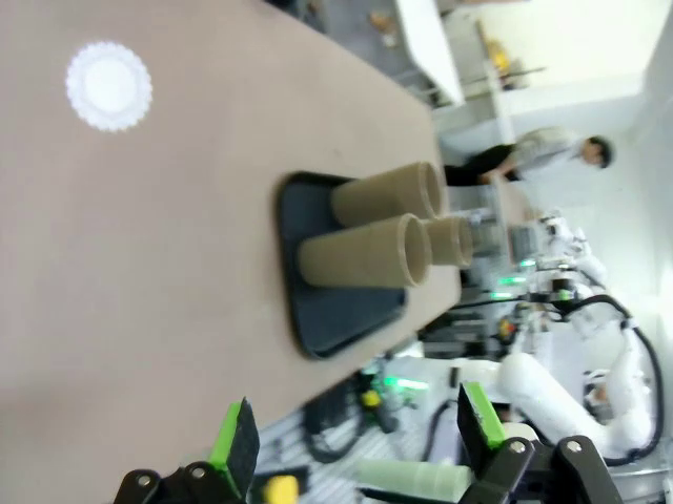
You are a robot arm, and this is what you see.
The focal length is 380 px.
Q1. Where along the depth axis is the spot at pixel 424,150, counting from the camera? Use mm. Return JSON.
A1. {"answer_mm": 992}

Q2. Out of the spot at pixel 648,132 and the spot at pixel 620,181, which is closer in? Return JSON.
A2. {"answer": "spot at pixel 648,132"}

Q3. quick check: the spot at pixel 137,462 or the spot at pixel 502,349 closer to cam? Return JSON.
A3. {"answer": "spot at pixel 137,462"}

